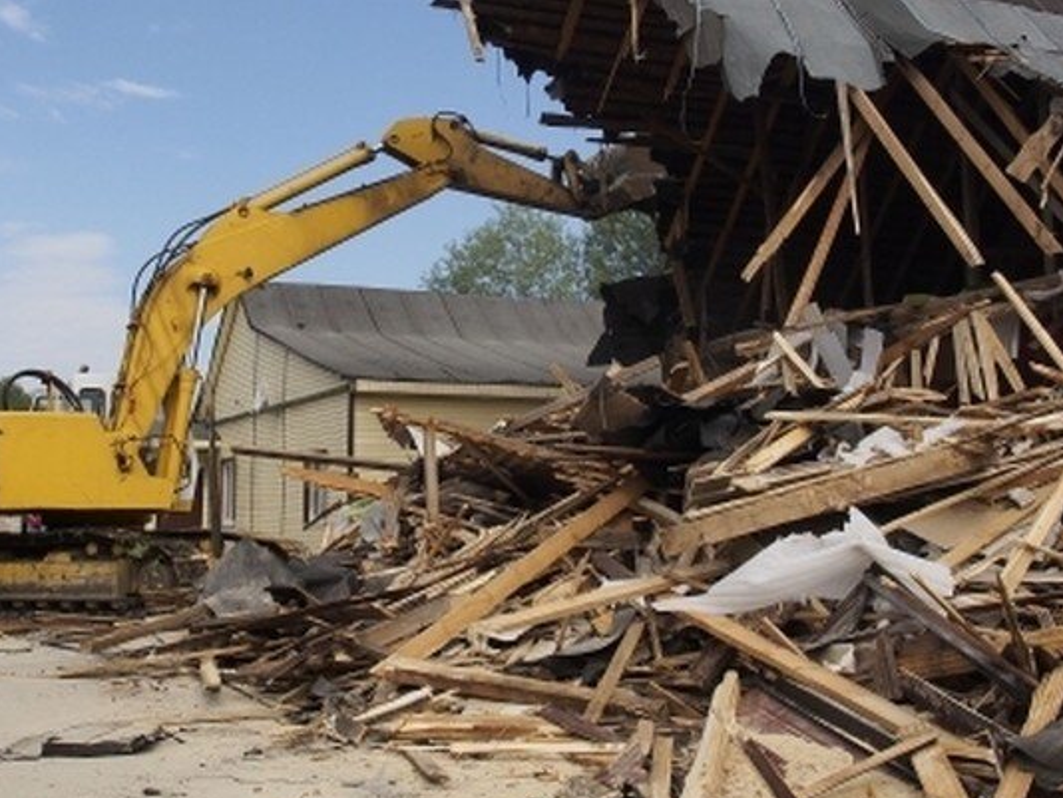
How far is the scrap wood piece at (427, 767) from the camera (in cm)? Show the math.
Edge pixels: (406, 747), (445, 787)
Real span ≈ 28.3 cm
Span in the image = √((445 − 406)² + (787 − 747)²) = 56 px
Focal length ≈ 1480 px
Distance = focal length × real span ÷ span in the image = 1480 × 28.3 ÷ 56 = 747.9 cm
